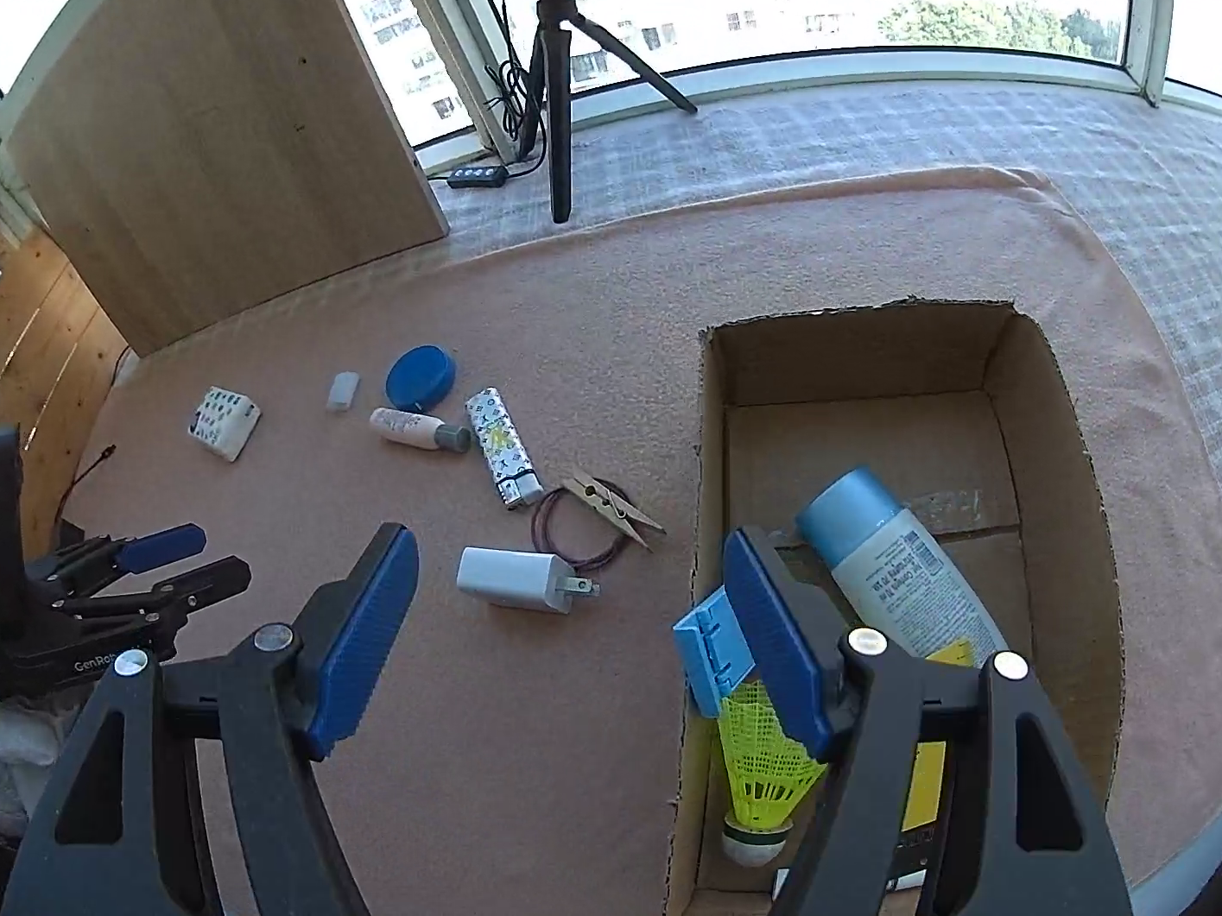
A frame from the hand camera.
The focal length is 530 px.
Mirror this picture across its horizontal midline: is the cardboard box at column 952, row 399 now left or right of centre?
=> Right.
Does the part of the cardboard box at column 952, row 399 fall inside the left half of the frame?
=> No.
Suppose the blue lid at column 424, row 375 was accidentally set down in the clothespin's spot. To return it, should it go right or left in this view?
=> Left.
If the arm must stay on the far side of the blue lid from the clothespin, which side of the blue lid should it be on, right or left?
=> Left.
